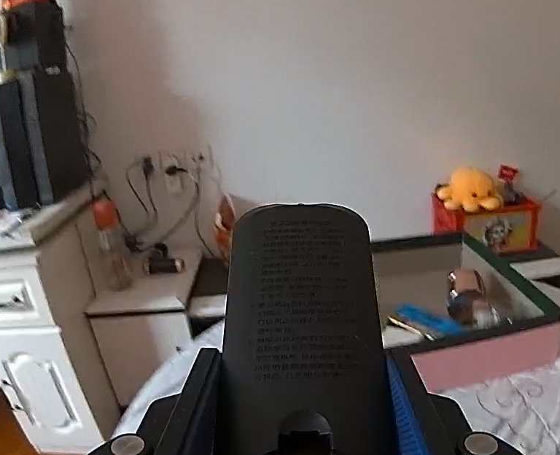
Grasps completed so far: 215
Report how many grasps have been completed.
215 grasps
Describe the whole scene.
A black, round-topped panel covered in small text fills the middle foreground, with dark gripper parts on either side. Behind it, an open box with dark edges and a pink side holds a blue item and a few other things, resting on a pale patterned surface. White cabinets, black boxes, cables plugged into a wall and an orange plush toy on a red box are in the background.
Relative to the point seen at column 303, row 421, how far back does point column 516, row 226 sit, in centimeters? Roughly is fine.
121 centimetres.
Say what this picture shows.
A black object with a rounded top and small printed text stands upright between dark gripper fingers, in a room with white cabinets and an open box.
